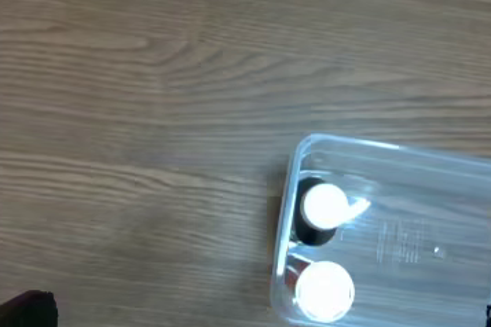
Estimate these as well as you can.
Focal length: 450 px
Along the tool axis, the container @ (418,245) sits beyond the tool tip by 262 millimeters.
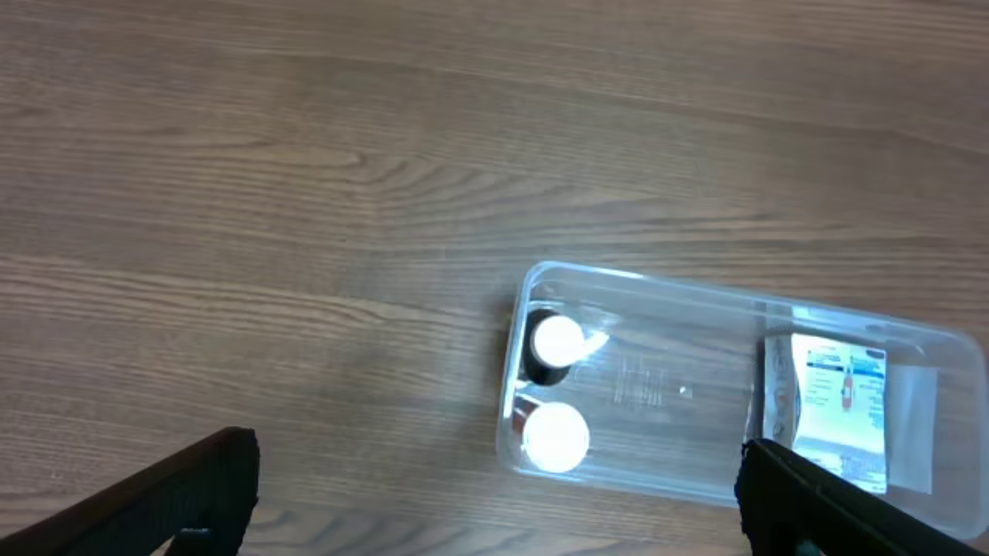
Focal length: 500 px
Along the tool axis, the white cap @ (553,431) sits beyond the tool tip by 125 millimeters.
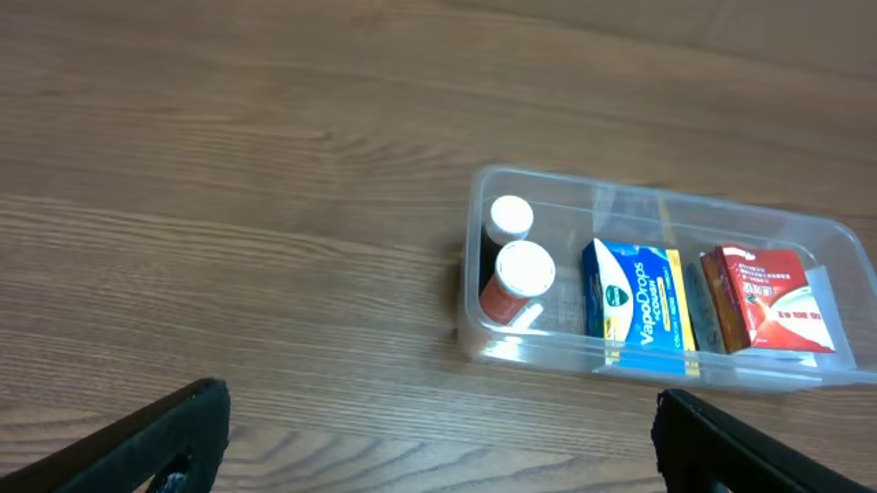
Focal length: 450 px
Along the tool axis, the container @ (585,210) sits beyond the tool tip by 271 millimeters.
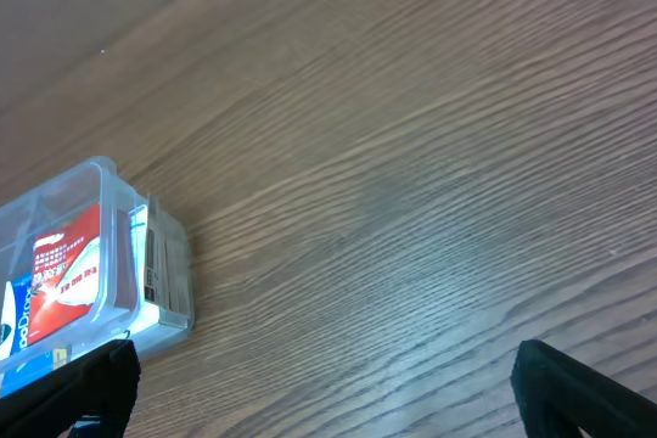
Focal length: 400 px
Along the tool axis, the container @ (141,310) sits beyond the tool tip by 145 millimeters.
